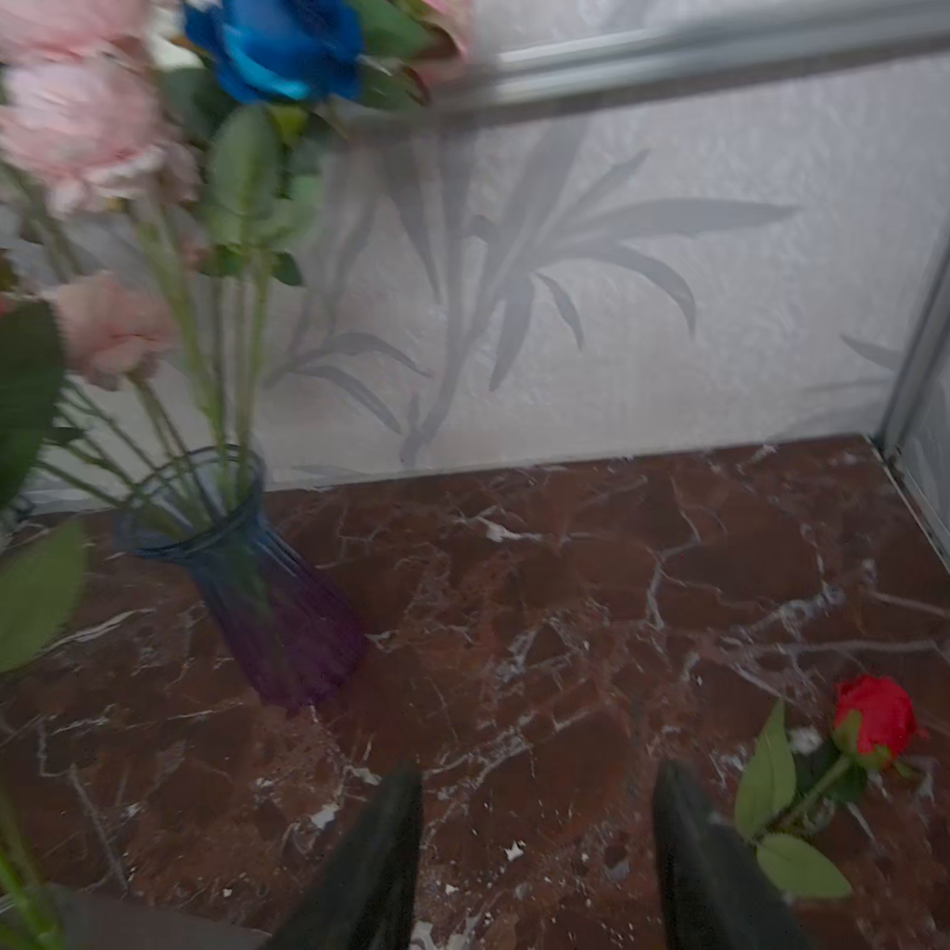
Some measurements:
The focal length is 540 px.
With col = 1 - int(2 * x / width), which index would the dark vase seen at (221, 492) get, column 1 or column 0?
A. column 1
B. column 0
A.
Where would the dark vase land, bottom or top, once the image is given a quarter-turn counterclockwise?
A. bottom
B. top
A.
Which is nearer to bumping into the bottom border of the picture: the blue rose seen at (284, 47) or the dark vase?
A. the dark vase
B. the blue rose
A.
